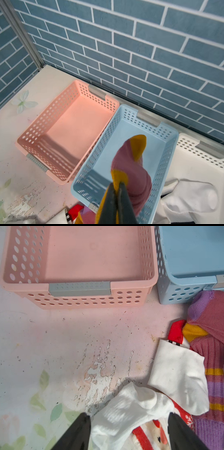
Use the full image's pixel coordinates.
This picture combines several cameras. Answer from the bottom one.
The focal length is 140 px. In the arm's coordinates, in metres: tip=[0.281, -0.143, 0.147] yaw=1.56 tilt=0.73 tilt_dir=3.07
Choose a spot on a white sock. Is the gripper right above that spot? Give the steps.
White sock: at (129, 409)
Where the gripper would land: (125, 392)
Offset right in the picture ≈ 0.005 m
Offset up in the picture ≈ -0.019 m
Picture right, in the arm's axes = (cos(yaw), sin(yaw)) = (cos(1.56), sin(1.56)) = (0.011, 1.000)
Picture up, in the arm's axes = (-sin(yaw), cos(yaw)) = (-1.000, 0.011)
Move = offset right × picture right + offset up × picture up = 0.005 × (0.011, 1.000) + (-0.019) × (-1.000, 0.011) = (0.019, 0.005) m
Target = tip + move = (0.281, -0.143) + (0.019, 0.005) = (0.300, -0.138) m
Length of the move = √(0.019² + 0.005²) = 0.01965 m
Lined up (within 0.02 m)? 0.01965 < 0.02, so yes
